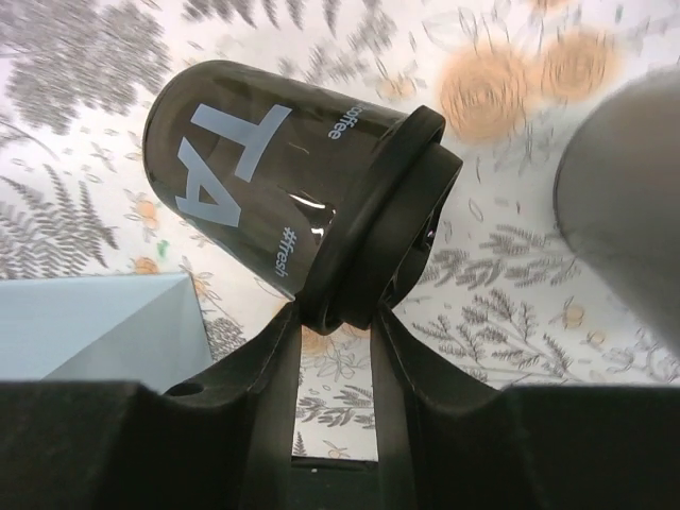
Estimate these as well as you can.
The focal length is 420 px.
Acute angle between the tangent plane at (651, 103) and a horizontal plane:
88 deg
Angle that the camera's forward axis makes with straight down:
23 deg
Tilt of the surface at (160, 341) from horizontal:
86 deg
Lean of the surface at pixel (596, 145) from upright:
4 deg
